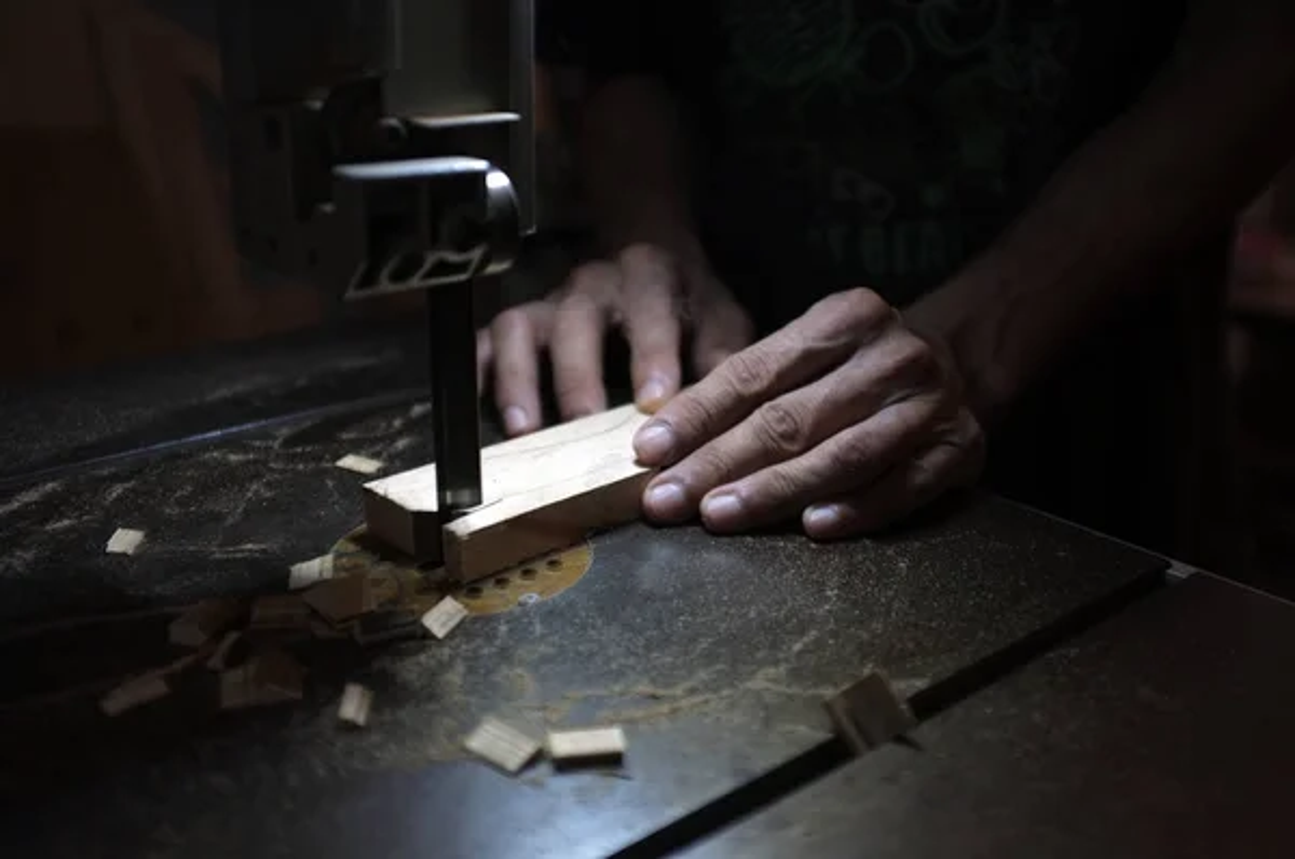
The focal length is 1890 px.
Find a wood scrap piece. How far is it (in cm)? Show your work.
Pixel: (521, 497)
Edges: (378, 538), (648, 469)
Size in the image = sqrt((648 - 378)^2 + (538 - 469)^2) = 279 px
Actual size ≈ 8.5 cm
Distance = focal length * actual size / size in the image = 1890 * 8.5 / 279 = 57.6 cm
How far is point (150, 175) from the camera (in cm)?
73.7
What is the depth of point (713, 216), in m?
0.816
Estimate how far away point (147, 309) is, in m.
0.747
